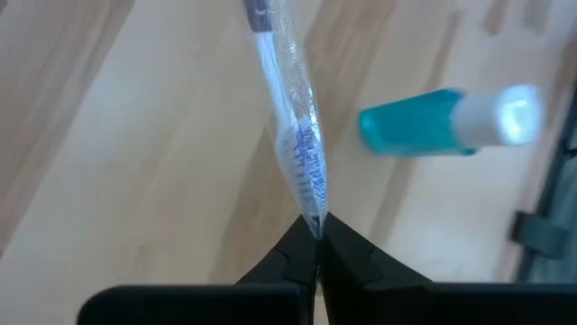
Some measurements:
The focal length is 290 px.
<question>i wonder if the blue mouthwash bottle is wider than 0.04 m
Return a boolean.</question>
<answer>False</answer>
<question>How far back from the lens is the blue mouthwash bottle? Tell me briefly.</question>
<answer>The blue mouthwash bottle appears at a camera distance of 0.126 m.</answer>
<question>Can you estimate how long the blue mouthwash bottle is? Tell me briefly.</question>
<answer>The actual length of the blue mouthwash bottle is close to 0.091 m.</answer>
